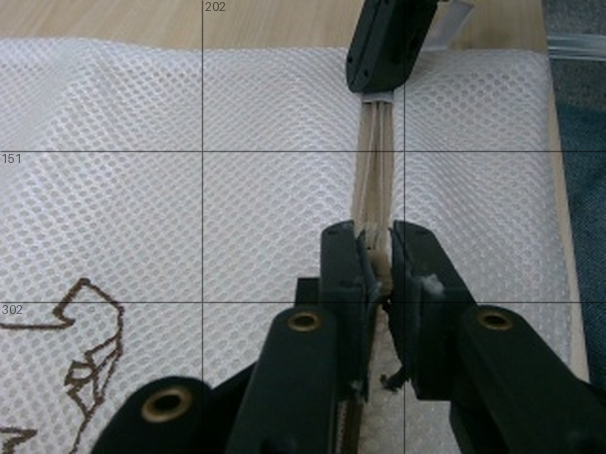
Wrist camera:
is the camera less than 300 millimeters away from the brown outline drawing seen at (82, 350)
Yes
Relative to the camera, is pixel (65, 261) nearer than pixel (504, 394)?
No
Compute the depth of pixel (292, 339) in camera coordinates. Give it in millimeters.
That's 66 millimeters.
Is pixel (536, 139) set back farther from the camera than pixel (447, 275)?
Yes
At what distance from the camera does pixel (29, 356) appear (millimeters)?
The depth is 144 millimeters.
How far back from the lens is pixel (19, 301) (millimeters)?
154 millimeters, roughly.
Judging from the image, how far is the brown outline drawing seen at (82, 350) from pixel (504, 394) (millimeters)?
Looks like 136 millimeters.
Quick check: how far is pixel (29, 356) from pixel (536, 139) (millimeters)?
They're about 195 millimeters apart.
